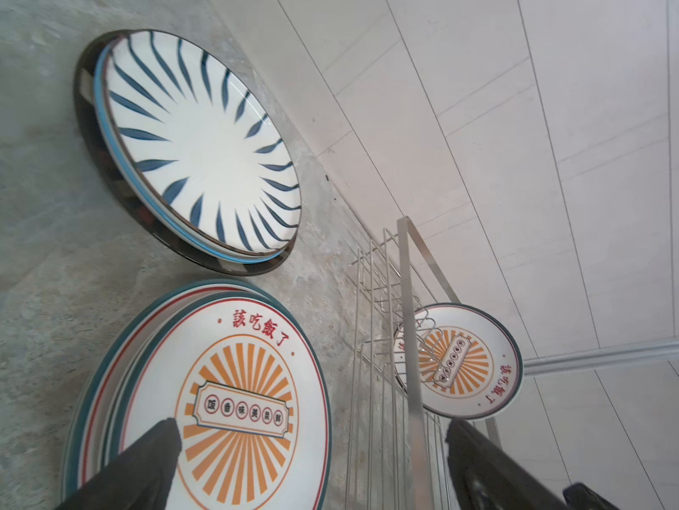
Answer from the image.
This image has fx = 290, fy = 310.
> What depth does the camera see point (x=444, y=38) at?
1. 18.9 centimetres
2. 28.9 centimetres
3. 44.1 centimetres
3
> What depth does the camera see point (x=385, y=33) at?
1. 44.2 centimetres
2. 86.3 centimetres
1
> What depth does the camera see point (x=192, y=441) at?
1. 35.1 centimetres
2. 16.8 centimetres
2
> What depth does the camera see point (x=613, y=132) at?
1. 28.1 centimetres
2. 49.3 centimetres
2
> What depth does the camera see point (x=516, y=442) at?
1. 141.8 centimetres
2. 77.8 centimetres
2
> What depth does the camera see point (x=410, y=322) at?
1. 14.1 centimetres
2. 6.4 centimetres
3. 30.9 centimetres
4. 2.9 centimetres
3
